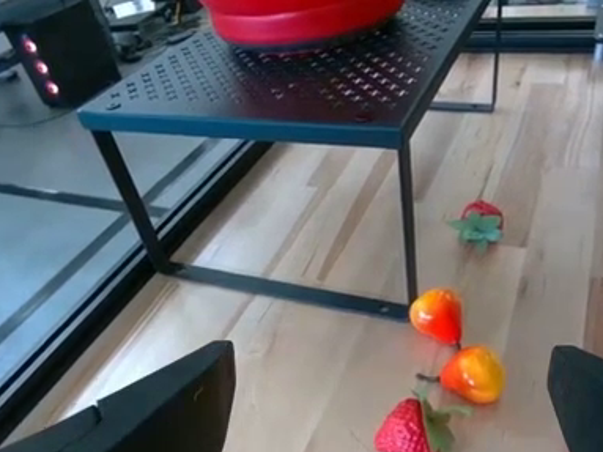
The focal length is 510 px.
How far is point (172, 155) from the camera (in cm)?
236.9
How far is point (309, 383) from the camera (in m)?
0.314
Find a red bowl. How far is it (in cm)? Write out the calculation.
Position in the image: (262, 24)
Edge pixels: (214, 25), (375, 25)
Size in the image = 375 - 214 = 161 px
Real size ~ 10.9 cm
Distance = focal length * real size / size in the image = 510 * 10.9 / 161 = 34.5 cm
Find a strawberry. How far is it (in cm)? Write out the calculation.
Position in the image: (413, 435)
Edge pixels: (386, 417), (452, 440)
Size in the image = sqrt((452 - 386)**2 + (440 - 417)**2) = 70 px
Real size ~ 3.4 cm
Distance = focal length * real size / size in the image = 510 * 3.4 / 70 = 24.8 cm
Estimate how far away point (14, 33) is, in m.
2.720
